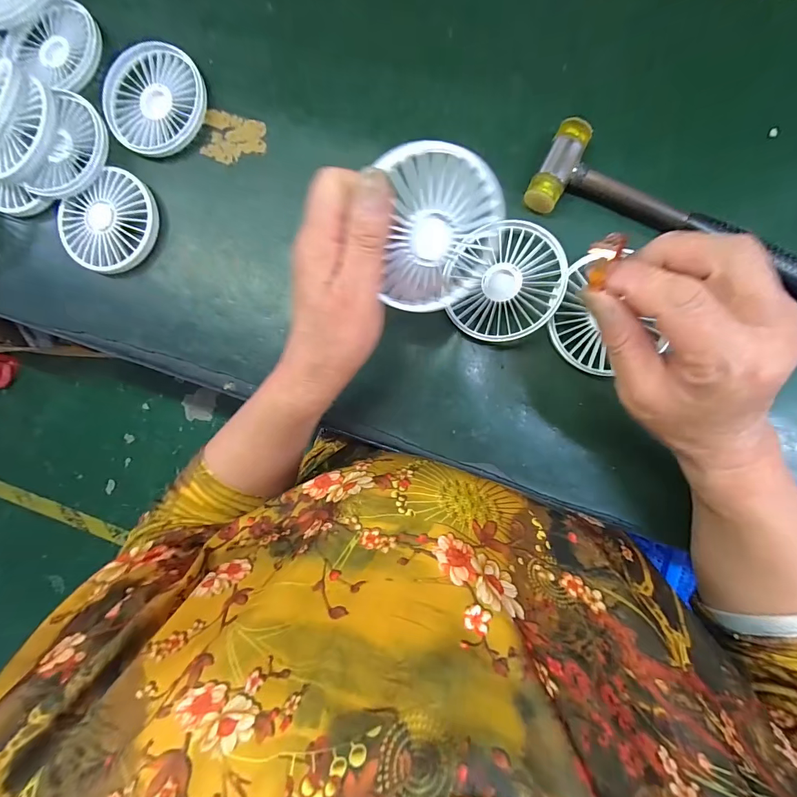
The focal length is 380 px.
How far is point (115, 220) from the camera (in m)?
0.33
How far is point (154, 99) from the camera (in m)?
0.33
